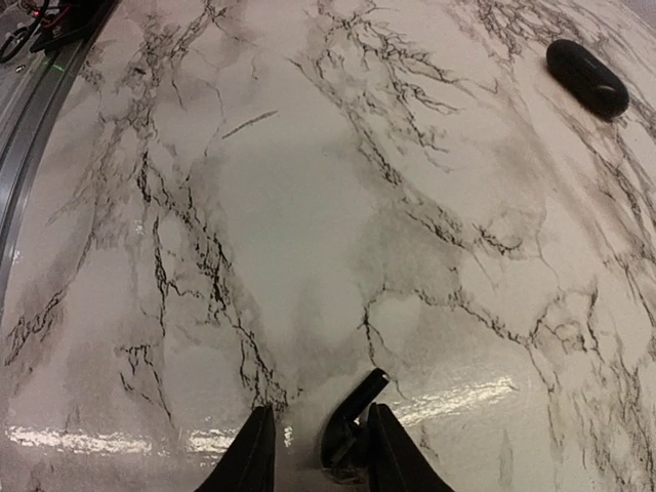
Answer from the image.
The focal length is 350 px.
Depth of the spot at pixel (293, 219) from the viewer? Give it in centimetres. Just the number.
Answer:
12.9
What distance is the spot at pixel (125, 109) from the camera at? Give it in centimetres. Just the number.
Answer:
16.3
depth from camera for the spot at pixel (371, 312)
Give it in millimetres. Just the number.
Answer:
113
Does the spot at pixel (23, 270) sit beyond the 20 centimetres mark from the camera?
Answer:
No.
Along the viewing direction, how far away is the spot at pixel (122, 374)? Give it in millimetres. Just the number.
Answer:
101
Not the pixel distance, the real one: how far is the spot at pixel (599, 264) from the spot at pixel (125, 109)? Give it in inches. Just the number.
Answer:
9.6
